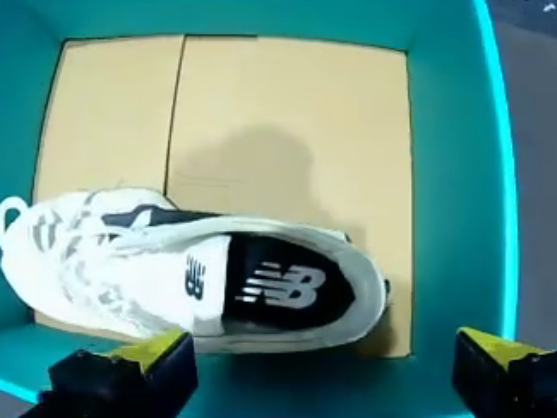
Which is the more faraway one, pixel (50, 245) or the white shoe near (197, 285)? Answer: pixel (50, 245)
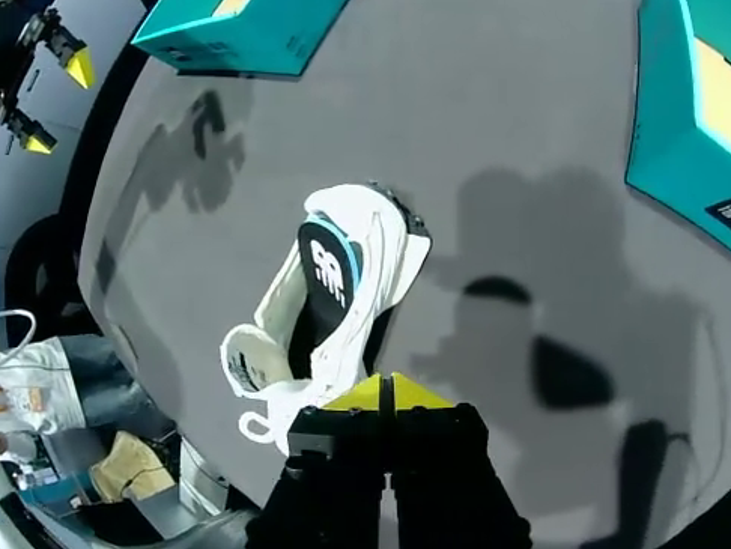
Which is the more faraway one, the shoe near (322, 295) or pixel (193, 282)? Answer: pixel (193, 282)
